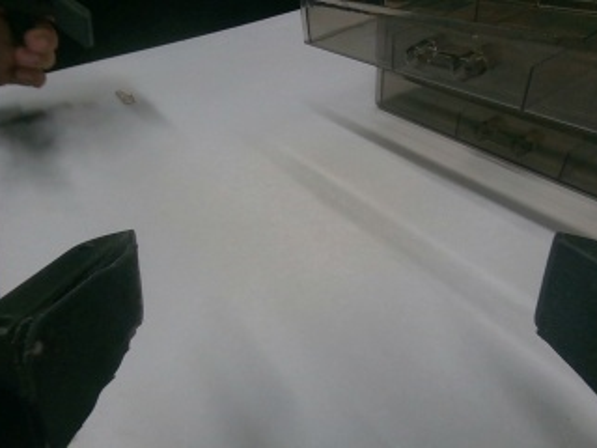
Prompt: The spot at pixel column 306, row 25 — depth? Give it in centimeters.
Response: Roughly 25.4 cm from the viewpoint.

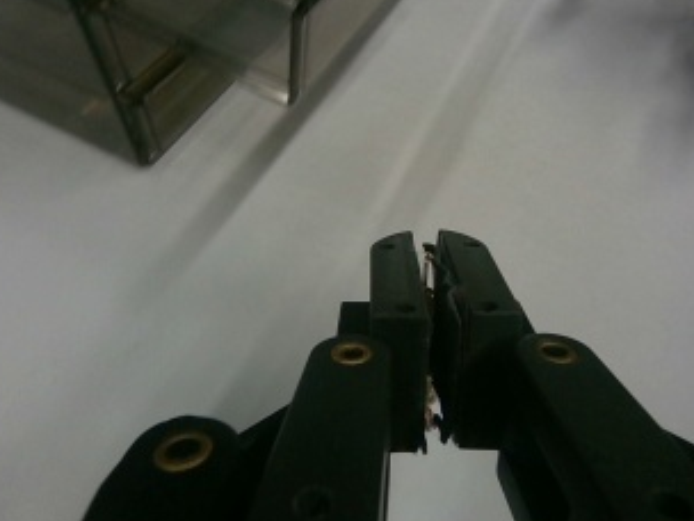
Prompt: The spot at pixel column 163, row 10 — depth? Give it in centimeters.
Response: Roughly 14.3 cm from the viewpoint.

